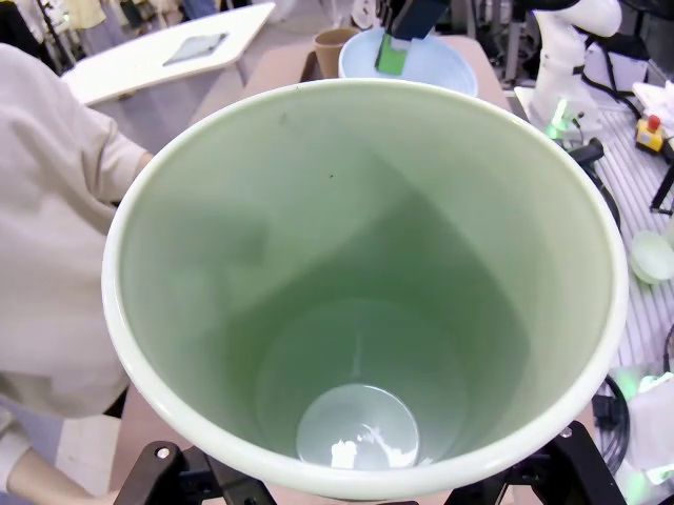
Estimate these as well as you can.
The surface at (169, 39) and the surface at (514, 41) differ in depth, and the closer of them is the surface at (169, 39).
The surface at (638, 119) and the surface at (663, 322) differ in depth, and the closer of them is the surface at (663, 322).
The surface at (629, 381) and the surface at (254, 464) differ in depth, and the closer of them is the surface at (254, 464).
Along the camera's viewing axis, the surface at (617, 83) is 1699 millimetres out.
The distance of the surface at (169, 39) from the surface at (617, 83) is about 2446 millimetres.
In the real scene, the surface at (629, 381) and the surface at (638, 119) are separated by 839 millimetres, point to point.
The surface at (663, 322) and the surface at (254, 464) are 789 millimetres apart.
